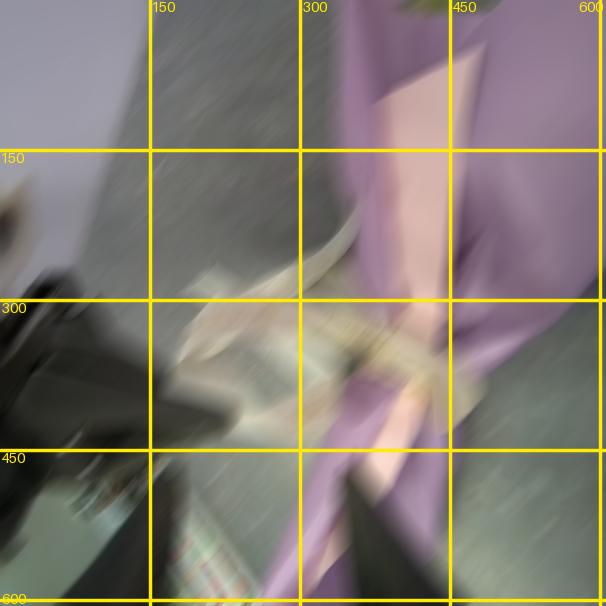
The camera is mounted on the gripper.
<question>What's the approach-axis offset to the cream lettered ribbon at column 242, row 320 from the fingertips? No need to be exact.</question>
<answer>78 millimetres.</answer>
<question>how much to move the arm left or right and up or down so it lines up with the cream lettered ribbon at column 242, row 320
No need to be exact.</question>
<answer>6 millimetres left, 4 millimetres up.</answer>
